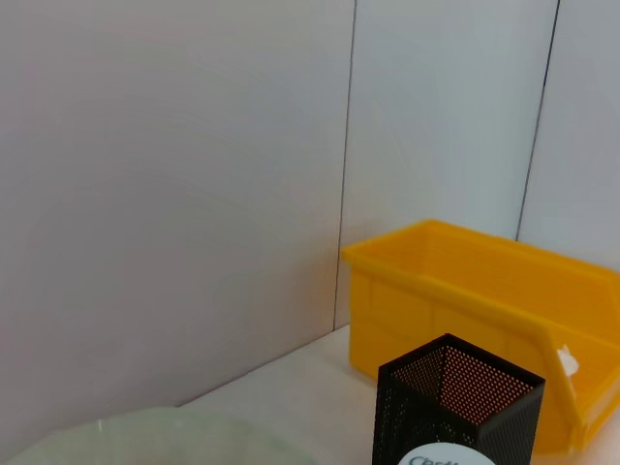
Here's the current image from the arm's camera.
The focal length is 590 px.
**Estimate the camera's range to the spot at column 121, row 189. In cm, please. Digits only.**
39.8

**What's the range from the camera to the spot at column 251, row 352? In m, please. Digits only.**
0.540

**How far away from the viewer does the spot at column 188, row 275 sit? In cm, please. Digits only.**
46.1

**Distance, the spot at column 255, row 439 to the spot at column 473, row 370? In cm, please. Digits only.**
15.0

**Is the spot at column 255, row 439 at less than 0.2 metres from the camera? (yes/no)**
No.

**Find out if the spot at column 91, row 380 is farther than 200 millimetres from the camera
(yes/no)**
Yes.

